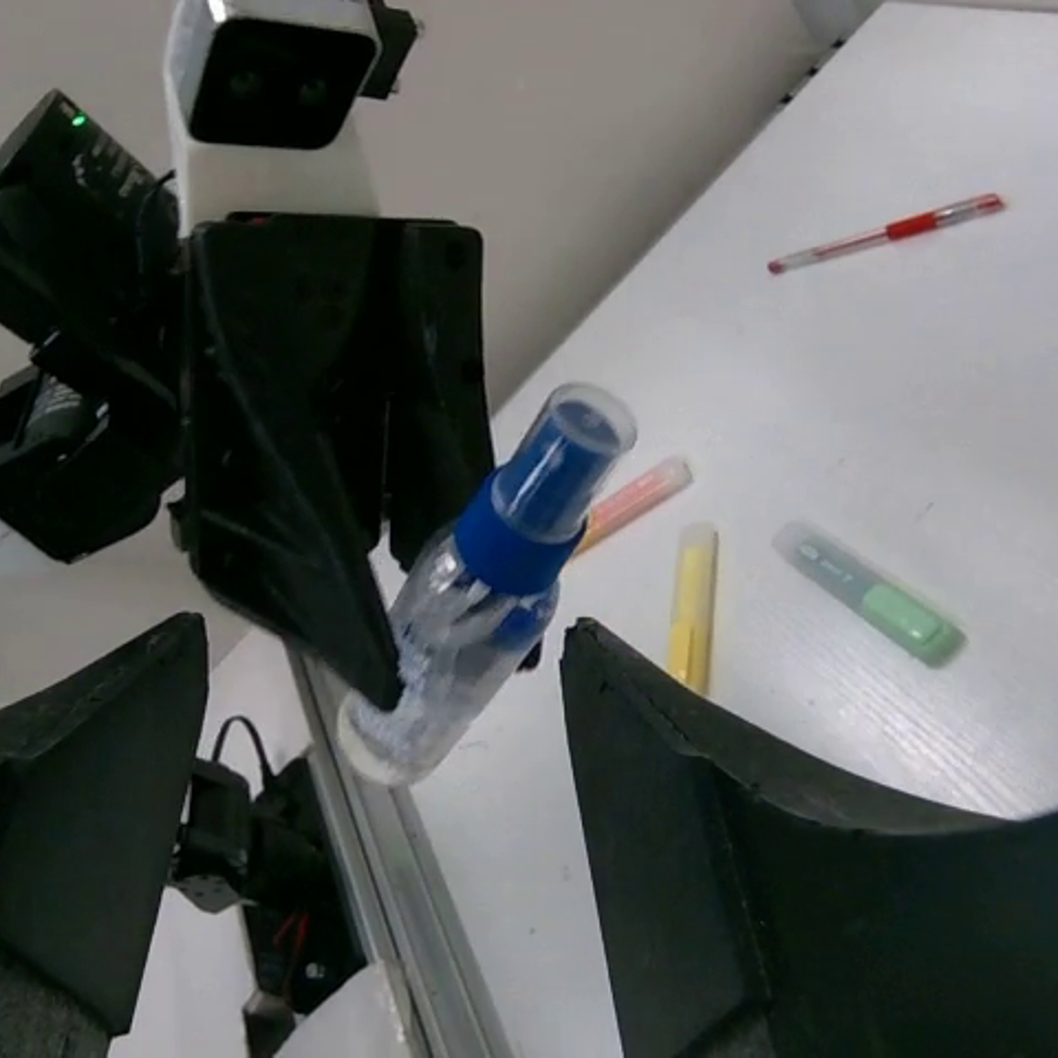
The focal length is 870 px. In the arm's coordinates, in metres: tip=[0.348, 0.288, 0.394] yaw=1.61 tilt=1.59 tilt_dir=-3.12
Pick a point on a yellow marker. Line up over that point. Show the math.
Yellow marker: pixel (693, 618)
Going straight down, the gripper lands at: (1001, 1020)
Error right in the image ≈ -0.081 m
Error up in the image ≈ 0.232 m
Image right, in the arm's axes = (cos(yaw), sin(yaw)) = (cos(1.61), sin(1.61)) = (-0.039, 0.999)
Image up, in the arm's axes = (-sin(yaw), cos(yaw)) = (-0.999, -0.039)
Move = error right × image right + error up × image up = -0.081 × (-0.039, 0.999) + 0.232 × (-0.999, -0.039) = (-0.229, -0.090) m
Goal = tip + move = (0.348, 0.288) + (-0.229, -0.090) = (0.119, 0.198) m
Length of the move = √((-0.229)² + (-0.090)²) = 0.246 m
Lined up to begin with (within 0.02 m)? 0.246 ≥ 0.02, so no
